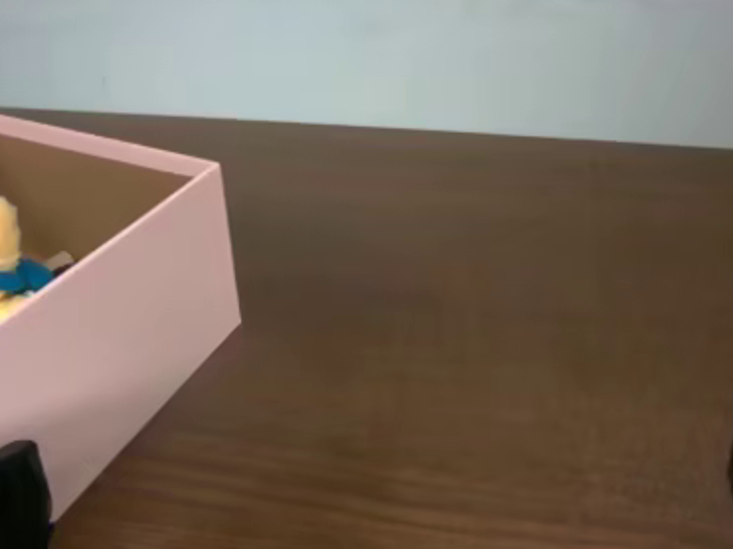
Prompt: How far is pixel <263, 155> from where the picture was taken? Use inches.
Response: ~22.4 inches

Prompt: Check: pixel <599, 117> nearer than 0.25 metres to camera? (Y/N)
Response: N

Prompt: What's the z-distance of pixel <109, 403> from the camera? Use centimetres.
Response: ~28.9 centimetres

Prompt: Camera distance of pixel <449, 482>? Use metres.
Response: ~0.294 metres

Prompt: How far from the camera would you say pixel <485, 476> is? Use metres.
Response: ~0.297 metres

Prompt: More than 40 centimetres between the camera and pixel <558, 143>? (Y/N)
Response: Y

